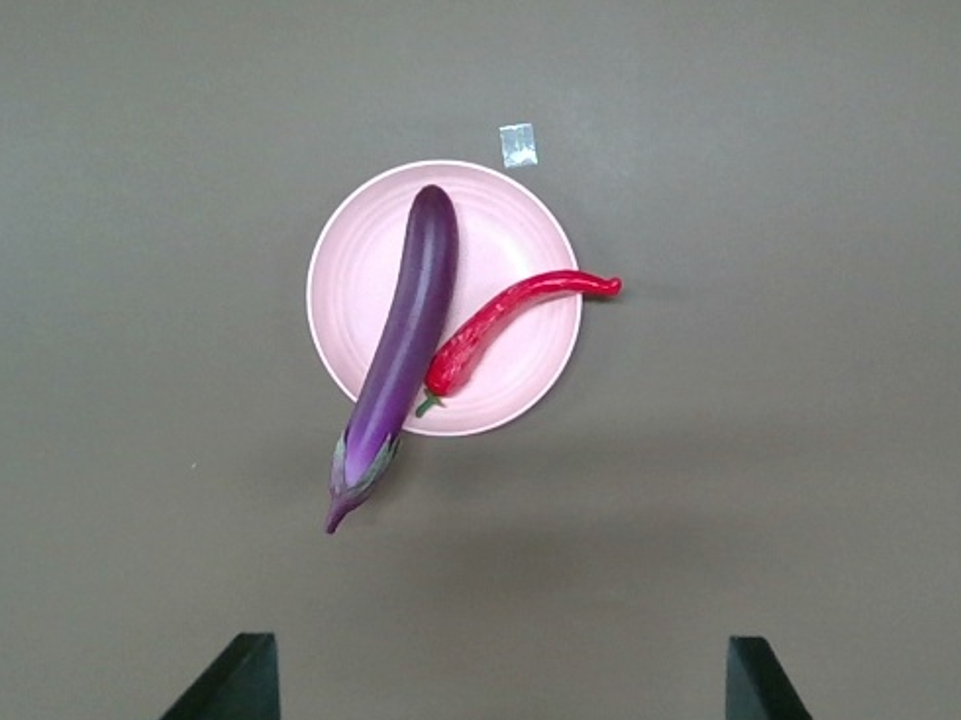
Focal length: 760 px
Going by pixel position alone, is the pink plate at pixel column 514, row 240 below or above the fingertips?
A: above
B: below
A

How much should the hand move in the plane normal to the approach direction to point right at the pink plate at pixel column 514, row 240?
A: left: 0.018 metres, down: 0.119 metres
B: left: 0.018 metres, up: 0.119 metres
B

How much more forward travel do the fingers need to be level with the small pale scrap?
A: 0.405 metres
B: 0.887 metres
A

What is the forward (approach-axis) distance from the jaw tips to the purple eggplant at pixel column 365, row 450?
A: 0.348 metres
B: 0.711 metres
A

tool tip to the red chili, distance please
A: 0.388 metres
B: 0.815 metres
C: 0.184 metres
A

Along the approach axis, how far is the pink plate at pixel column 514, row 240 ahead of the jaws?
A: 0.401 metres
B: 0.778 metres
A

